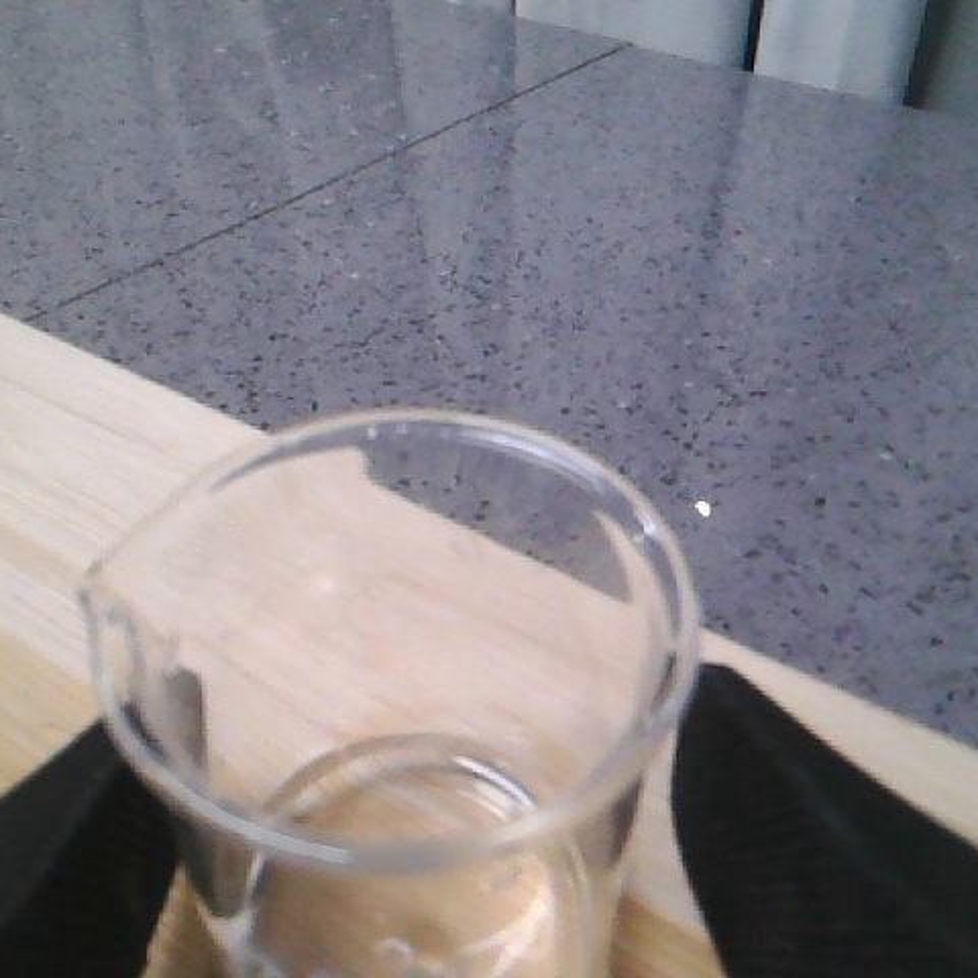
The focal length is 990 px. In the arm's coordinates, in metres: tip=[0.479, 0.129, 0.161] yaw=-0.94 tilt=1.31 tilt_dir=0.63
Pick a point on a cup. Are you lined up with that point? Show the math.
Cup: pixel (396, 646)
Going straight down, the gripper lands at: (454, 820)
Offset right in the image ≈ -0.009 m
Offset up in the image ≈ 0.032 m
Image right, in the arm's axes = (cos(yaw), sin(yaw)) = (cos(-0.94), sin(-0.94)) = (0.590, -0.808)
Image up, in the arm's axes = (-sin(yaw), cos(yaw)) = (0.808, 0.590)
Move = offset right × image right + offset up × image up = -0.009 × (0.590, -0.808) + 0.032 × (0.808, 0.590) = (0.021, 0.026) m
New position = tip + move = (0.479, 0.129) + (0.021, 0.026) = (0.500, 0.155) m
Length of the move = √(0.021² + 0.026²) = 0.033 m
Lined up (within 0.02 m)? 0.033 ≥ 0.02, so no
